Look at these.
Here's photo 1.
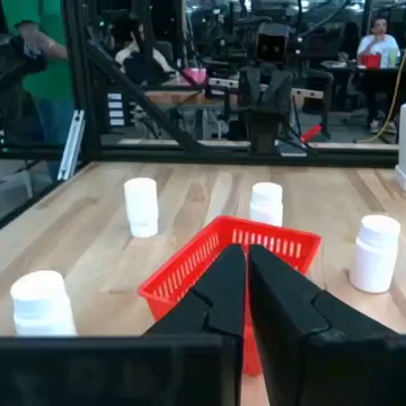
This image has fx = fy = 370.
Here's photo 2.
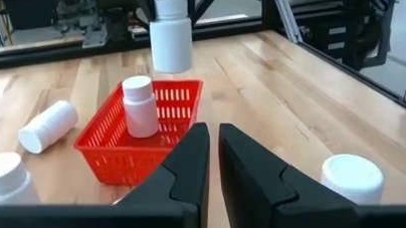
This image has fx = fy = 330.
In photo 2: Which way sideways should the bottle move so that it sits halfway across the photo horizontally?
right
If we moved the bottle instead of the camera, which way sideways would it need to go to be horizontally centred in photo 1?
right
